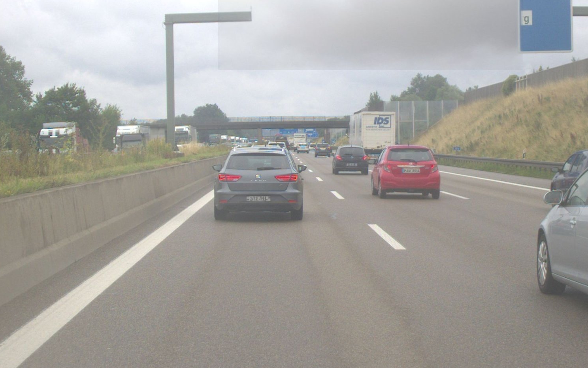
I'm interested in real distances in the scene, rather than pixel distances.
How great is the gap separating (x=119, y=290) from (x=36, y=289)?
0.89 m

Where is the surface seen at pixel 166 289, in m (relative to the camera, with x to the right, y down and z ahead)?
(-1.31, 1.08, 13.96)

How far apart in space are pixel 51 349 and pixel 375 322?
118 inches

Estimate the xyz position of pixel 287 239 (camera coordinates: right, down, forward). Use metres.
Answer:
(-0.11, 0.86, 21.26)

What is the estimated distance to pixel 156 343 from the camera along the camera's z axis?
34.0ft

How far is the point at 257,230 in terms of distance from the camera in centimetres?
2352

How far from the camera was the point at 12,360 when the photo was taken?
9539 mm

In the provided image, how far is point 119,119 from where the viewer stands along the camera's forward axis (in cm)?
3560

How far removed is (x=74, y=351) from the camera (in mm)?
9864

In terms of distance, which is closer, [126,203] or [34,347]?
[34,347]

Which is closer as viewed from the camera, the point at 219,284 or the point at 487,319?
the point at 487,319

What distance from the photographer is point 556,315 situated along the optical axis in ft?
40.0

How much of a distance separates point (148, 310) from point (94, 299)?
0.91 meters

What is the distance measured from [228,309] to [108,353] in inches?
110

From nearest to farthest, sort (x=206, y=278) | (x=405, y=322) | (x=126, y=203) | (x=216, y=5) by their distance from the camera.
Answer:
(x=405, y=322) < (x=206, y=278) < (x=126, y=203) < (x=216, y=5)

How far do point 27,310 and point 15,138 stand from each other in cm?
1101

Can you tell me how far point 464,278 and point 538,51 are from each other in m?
46.8

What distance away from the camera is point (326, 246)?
785 inches

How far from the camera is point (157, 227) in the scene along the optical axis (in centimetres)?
2398

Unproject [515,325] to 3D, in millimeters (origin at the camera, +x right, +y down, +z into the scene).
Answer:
(1887, 1188, 11542)

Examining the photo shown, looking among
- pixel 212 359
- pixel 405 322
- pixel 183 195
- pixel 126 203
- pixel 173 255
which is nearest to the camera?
pixel 212 359

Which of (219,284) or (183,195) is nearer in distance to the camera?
(219,284)

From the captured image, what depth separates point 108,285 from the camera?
47.4 ft
